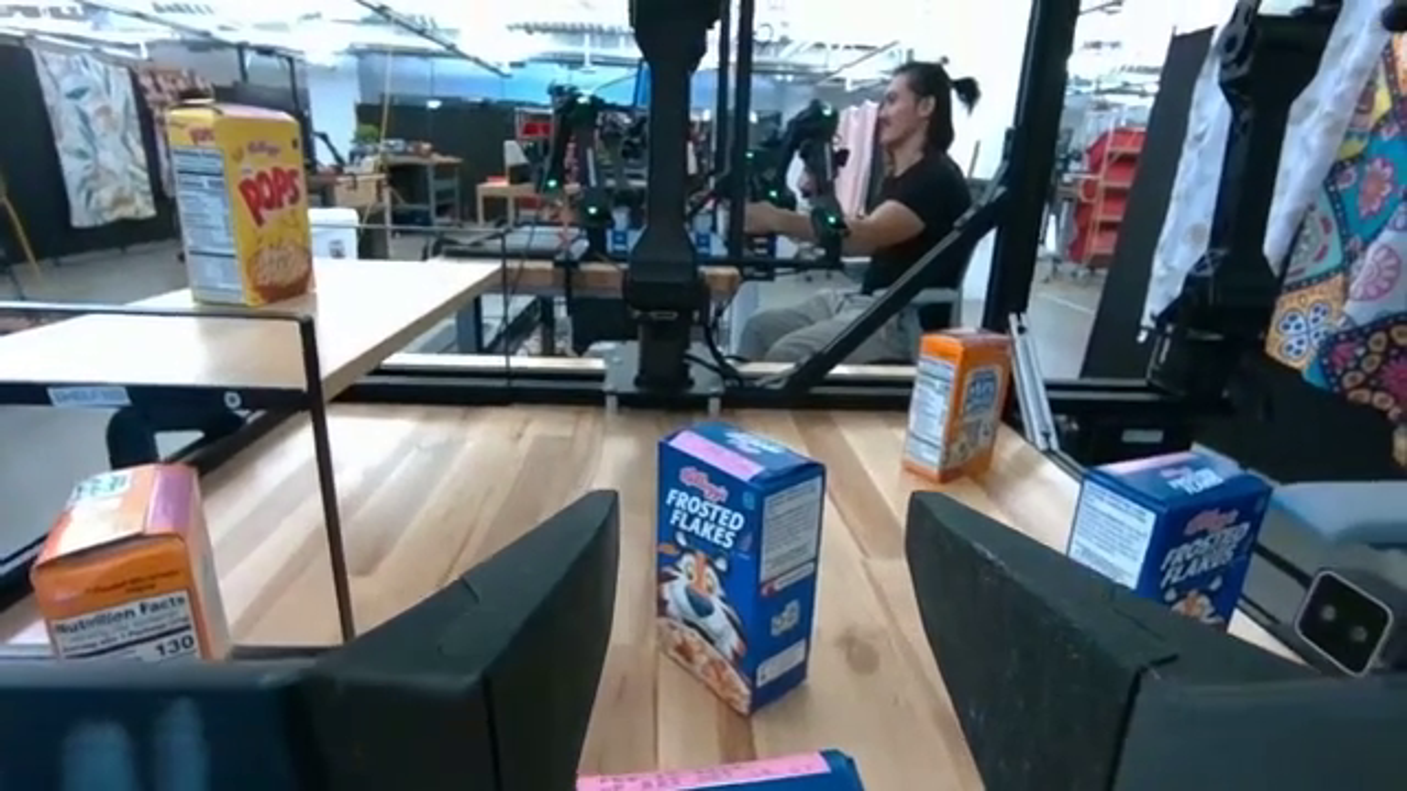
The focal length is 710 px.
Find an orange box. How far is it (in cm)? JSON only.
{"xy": [964, 354], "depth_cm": 56.8}
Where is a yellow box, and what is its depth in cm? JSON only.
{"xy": [236, 143], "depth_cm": 44.7}
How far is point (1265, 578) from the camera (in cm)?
46.4
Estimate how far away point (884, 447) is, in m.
0.682
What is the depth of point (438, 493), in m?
0.554
